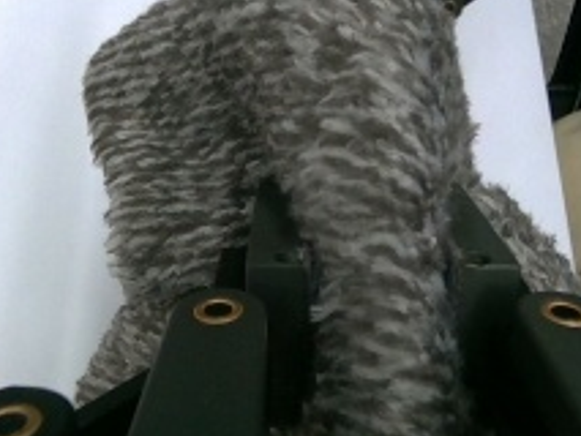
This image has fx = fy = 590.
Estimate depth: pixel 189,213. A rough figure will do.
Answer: 11cm
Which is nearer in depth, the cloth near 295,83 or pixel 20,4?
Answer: the cloth near 295,83
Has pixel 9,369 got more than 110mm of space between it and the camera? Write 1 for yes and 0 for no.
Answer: 1
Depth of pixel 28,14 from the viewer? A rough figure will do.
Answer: 26cm
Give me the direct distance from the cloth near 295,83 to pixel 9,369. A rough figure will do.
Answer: 19cm
